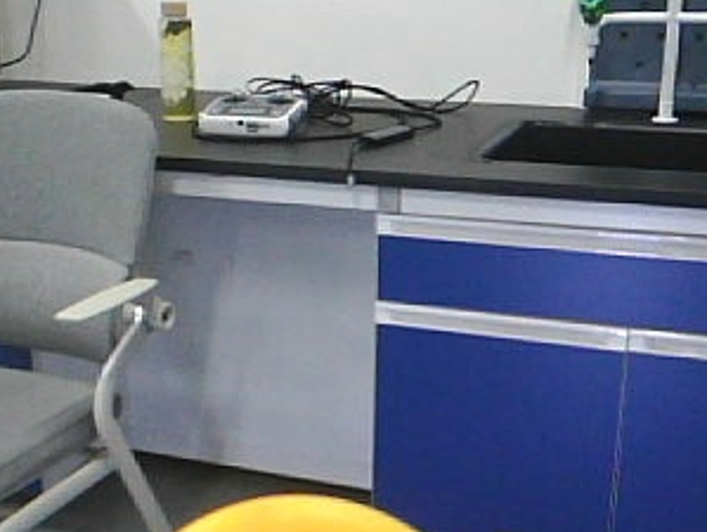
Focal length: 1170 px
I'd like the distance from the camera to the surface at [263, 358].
2.355 meters.

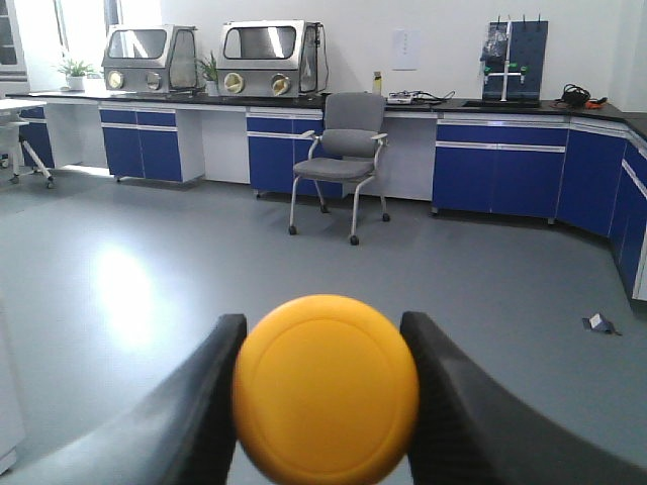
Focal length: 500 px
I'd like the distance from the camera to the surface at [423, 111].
3.358 meters.

